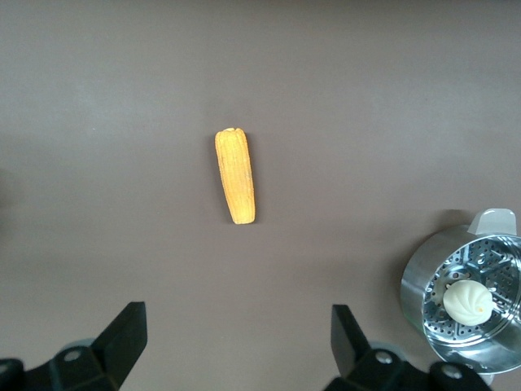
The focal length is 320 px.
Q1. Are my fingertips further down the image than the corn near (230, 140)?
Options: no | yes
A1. yes

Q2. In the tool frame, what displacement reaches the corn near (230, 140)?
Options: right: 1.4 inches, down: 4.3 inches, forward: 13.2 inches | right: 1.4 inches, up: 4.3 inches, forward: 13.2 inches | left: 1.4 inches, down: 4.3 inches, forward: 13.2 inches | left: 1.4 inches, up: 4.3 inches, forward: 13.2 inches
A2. left: 1.4 inches, up: 4.3 inches, forward: 13.2 inches

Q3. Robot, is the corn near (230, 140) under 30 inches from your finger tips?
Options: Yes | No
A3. Yes

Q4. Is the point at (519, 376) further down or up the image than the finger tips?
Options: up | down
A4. down

